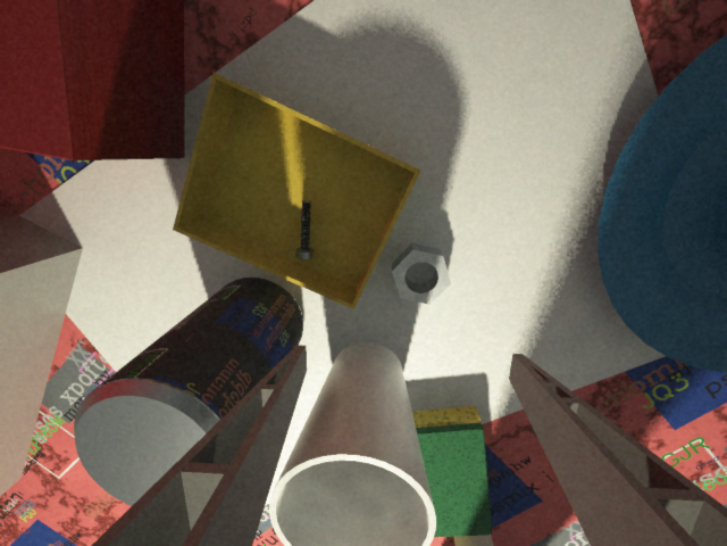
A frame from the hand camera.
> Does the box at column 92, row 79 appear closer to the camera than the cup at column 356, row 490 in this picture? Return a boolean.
True
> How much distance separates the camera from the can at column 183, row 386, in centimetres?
13 centimetres
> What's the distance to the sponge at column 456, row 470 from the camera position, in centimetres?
25 centimetres
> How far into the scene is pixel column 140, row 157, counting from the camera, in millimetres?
180 millimetres
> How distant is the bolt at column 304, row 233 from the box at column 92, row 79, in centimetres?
12 centimetres
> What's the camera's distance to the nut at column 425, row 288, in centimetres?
22 centimetres
